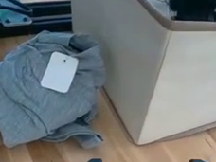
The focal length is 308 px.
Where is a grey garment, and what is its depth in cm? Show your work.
Location: (37, 90)
Edges: (32, 140), (35, 36)
Apparent span = sqrt((35 - 32)^2 + (140 - 36)^2) = 104 px
Actual span ≈ 13.6 cm
Distance from the camera = focal length * actual span / apparent span = 308 * 13.6 / 104 = 40.3 cm
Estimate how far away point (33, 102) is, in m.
0.366
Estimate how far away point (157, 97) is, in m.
0.355
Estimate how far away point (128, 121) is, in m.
0.431
